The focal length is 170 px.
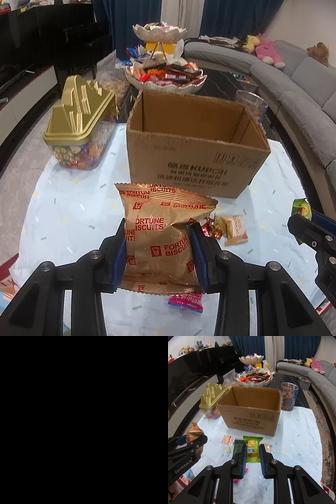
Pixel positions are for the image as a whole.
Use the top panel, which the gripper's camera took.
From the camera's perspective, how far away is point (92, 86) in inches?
13.50

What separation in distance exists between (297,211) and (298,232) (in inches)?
0.76

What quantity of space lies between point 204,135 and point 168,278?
361 millimetres

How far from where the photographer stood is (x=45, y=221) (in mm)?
274

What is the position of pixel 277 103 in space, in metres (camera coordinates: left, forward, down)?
(-0.916, 1.139, -0.553)

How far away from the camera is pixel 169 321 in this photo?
0.19 meters

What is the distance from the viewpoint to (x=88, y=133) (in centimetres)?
30.5

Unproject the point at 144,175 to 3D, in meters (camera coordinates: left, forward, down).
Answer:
(0.044, 0.308, 0.013)

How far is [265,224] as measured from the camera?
0.32m

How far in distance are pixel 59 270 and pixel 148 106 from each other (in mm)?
344

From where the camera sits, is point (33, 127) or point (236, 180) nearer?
point (236, 180)

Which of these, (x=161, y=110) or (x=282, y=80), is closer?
(x=161, y=110)

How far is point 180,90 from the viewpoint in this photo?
1.541 ft

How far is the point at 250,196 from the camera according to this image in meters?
0.36

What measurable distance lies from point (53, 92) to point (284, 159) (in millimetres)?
1809

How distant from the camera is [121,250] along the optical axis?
0.08 meters

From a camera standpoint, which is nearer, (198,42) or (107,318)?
(107,318)
